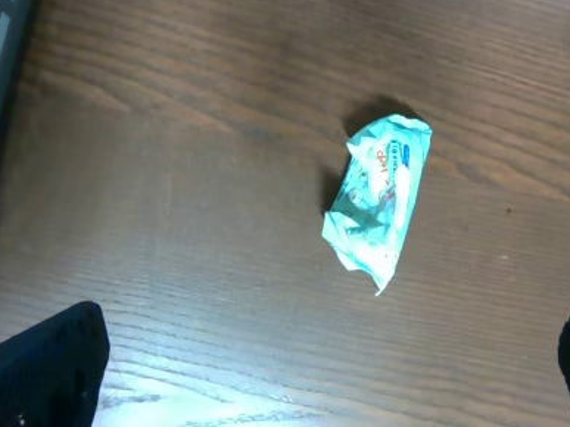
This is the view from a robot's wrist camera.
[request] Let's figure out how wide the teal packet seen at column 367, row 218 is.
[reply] For the teal packet seen at column 367, row 218, the width is 51 millimetres.
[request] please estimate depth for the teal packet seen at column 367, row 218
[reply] The teal packet seen at column 367, row 218 has a depth from the camera of 318 millimetres.
